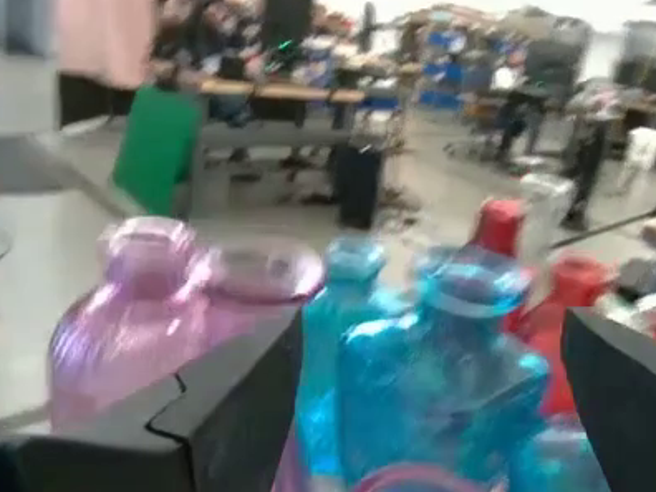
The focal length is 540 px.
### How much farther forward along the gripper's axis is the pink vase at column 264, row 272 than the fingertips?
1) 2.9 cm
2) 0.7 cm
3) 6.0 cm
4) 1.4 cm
1)

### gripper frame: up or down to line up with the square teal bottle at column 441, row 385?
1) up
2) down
2)

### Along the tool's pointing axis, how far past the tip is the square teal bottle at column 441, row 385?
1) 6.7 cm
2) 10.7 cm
1)

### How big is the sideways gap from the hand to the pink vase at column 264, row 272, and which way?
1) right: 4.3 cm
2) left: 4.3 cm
2)

